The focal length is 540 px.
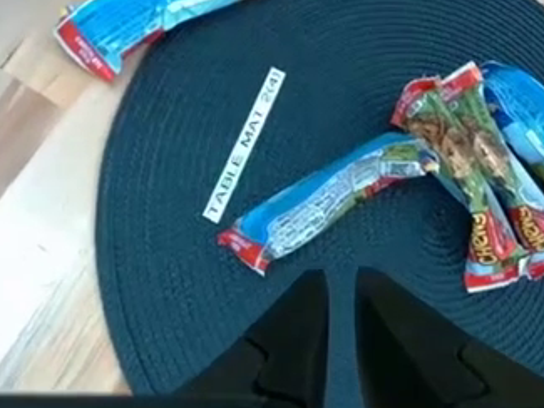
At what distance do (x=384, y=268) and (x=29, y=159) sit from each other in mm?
194

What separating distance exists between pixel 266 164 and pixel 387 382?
0.226 metres

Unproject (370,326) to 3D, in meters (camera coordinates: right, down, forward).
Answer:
(0.016, 0.020, 0.087)

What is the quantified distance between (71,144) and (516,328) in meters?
0.271

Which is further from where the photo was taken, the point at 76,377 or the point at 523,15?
the point at 523,15

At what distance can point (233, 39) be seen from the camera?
0.311m

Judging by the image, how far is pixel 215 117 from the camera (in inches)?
11.71

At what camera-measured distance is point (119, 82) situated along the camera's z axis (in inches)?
11.39

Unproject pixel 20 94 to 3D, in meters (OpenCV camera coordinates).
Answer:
(-0.125, -0.055, 0.275)

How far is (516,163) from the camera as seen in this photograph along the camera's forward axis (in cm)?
31.9

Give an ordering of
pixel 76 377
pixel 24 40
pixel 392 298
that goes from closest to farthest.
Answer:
1. pixel 392 298
2. pixel 76 377
3. pixel 24 40

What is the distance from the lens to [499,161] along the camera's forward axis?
0.319 metres

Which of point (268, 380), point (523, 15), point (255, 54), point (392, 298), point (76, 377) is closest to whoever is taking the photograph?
point (268, 380)

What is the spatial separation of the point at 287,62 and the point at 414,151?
0.090m

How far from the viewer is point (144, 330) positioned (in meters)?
0.264

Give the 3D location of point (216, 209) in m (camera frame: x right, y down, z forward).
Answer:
(-0.028, 0.003, 0.286)

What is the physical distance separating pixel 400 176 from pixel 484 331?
105mm

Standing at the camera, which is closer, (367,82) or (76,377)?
(76,377)

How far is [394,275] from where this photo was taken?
0.304 m

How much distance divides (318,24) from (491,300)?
0.643ft

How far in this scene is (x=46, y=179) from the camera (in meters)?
0.269

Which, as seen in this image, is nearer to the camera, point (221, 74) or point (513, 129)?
point (221, 74)

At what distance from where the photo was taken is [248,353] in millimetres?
70
